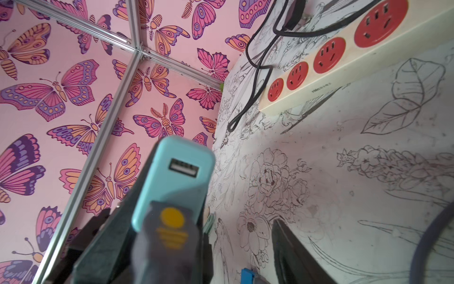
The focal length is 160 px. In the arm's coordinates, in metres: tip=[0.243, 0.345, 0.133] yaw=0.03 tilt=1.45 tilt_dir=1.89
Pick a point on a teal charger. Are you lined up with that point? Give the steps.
Teal charger: pixel (178, 175)
Where the gripper would land if lowered vertically: (365, 253)
Offset right in the picture ~ 0.033 m (measured in the arm's xy plane; from this camera angle, the point appears left of the landing spot)
Offset up in the picture ~ 0.005 m
Picture right, in the arm's axes = (cos(yaw), sin(yaw)) = (cos(0.03), sin(0.03)) = (1.000, 0.030)
Picture up, in the arm's axes = (-sin(yaw), cos(yaw)) = (-0.030, 1.000)
Move = offset right * picture right + offset up * picture up = 0.033 * (1.000, 0.030) + 0.005 * (-0.030, 1.000) = (0.033, 0.006) m
New position = tip + move = (0.243, 0.345) + (0.033, 0.006) = (0.276, 0.351) m
Distance to move = sqrt(0.033**2 + 0.006**2) = 0.034 m
Lined up (within 0.02 m)? 0.034 >= 0.02, so no
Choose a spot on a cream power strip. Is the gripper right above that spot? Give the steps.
Cream power strip: pixel (401, 28)
Where the gripper would land if lowered vertically: (365, 253)
Offset right in the picture ~ 0.121 m
Offset up in the picture ~ 0.111 m
Picture right, in the arm's axes = (cos(yaw), sin(yaw)) = (cos(0.03), sin(0.03)) = (1.000, 0.030)
Picture up, in the arm's axes = (-sin(yaw), cos(yaw)) = (-0.030, 1.000)
Move = offset right * picture right + offset up * picture up = 0.121 * (1.000, 0.030) + 0.111 * (-0.030, 1.000) = (0.118, 0.115) m
New position = tip + move = (0.243, 0.345) + (0.118, 0.115) = (0.361, 0.460) m
Distance to move = sqrt(0.118**2 + 0.115**2) = 0.165 m
Lined up (within 0.02 m)? 0.165 >= 0.02, so no
